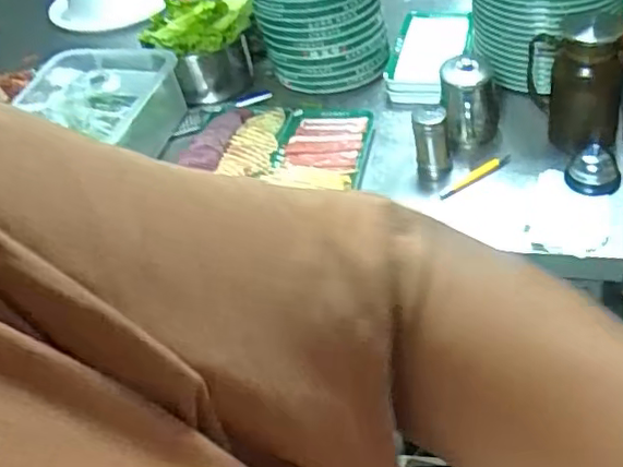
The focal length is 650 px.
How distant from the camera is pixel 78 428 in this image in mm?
174

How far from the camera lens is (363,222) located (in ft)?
0.906

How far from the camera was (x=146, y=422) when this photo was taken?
0.187m

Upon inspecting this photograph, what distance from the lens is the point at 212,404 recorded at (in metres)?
0.204

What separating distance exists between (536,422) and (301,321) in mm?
90

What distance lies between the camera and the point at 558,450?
209mm

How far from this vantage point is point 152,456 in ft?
0.607

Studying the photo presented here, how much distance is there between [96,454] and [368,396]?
9.9 centimetres

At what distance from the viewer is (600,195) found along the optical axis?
882 mm

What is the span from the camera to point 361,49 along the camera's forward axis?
1.174m

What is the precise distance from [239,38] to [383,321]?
1068mm

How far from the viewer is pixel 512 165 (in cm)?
96.3

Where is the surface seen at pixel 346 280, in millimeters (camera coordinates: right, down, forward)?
(15, 18, 242)

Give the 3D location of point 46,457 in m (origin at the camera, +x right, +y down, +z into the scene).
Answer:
(-0.058, 0.052, 0.165)

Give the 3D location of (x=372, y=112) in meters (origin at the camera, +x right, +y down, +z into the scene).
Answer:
(0.115, -0.203, 1.134)
